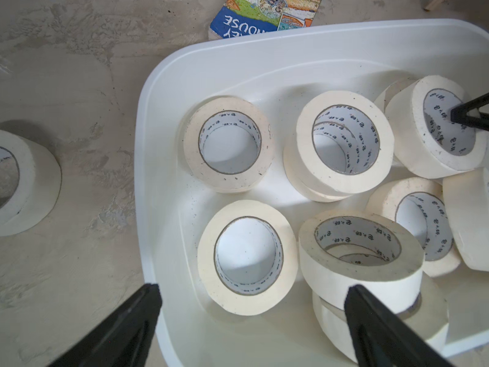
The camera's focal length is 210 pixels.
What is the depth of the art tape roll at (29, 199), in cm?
23.1
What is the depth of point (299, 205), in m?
0.282
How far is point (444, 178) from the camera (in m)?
0.260
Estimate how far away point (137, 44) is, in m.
0.315
